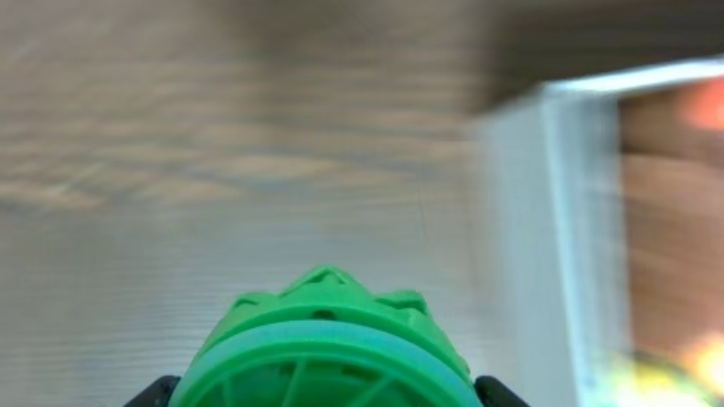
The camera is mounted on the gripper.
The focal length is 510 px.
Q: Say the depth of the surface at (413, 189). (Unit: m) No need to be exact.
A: 0.28 m
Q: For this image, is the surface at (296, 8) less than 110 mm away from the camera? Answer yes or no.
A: no
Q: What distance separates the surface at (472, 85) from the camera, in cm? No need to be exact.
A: 28 cm
